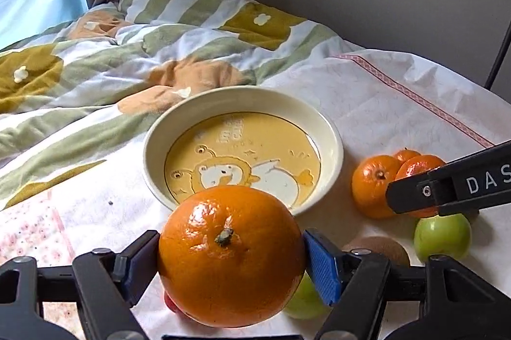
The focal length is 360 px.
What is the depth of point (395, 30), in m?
0.96
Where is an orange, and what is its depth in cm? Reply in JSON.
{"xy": [231, 254], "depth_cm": 12.0}
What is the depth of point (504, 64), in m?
0.68
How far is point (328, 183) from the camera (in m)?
0.31
